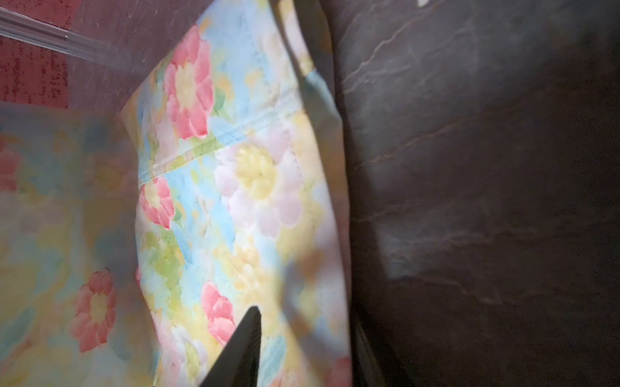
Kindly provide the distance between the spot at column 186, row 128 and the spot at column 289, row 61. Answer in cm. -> 6.7 centimetres.
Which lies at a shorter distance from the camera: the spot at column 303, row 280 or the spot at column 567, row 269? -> The spot at column 567, row 269.
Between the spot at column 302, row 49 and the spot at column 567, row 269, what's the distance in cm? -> 9.4 centimetres.
